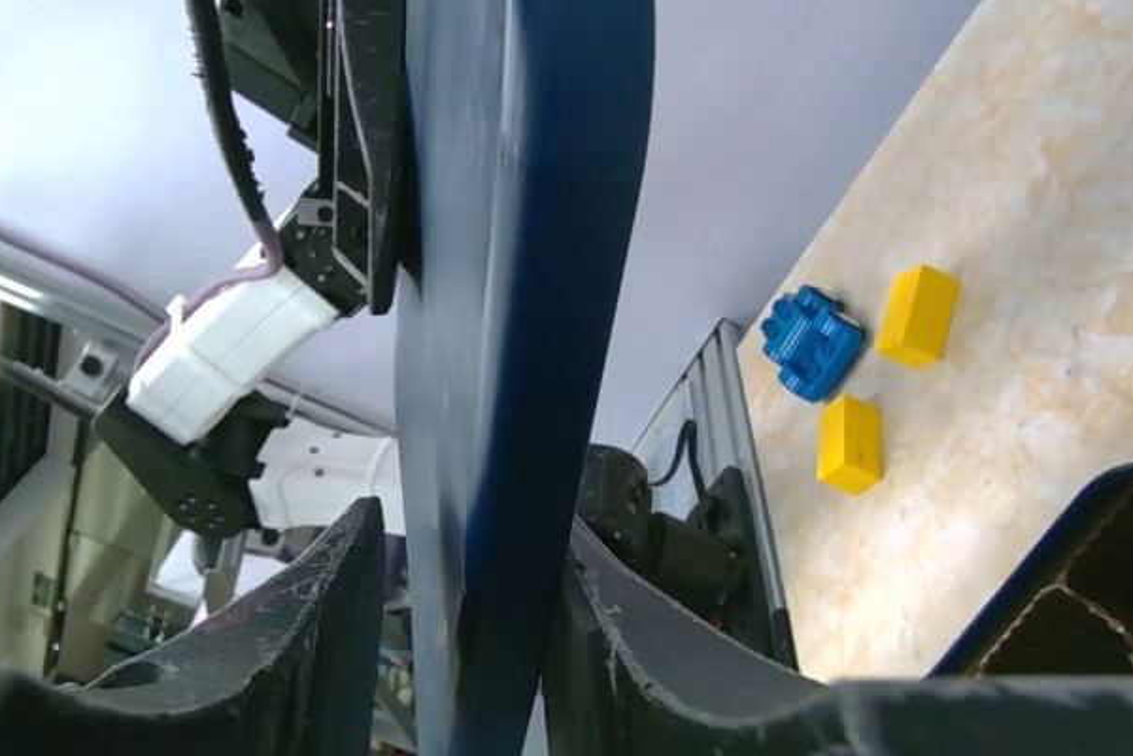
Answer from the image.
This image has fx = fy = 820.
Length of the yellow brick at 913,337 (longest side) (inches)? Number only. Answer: 2.2
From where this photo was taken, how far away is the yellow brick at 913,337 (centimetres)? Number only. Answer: 44.4
